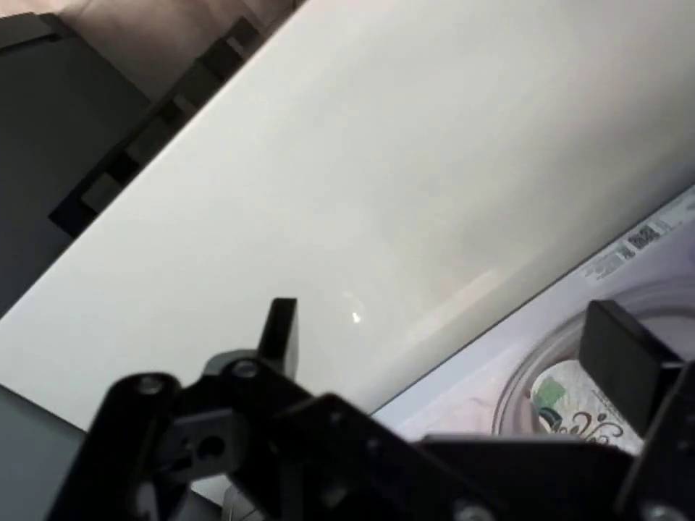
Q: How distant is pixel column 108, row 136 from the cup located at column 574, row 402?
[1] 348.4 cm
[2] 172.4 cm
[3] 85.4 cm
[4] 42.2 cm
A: [3] 85.4 cm
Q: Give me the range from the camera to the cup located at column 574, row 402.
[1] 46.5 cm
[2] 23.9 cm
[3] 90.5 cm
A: [1] 46.5 cm
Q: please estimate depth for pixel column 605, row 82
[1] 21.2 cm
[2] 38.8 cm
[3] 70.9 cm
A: [2] 38.8 cm
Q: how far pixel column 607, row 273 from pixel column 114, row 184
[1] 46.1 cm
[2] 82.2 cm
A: [1] 46.1 cm
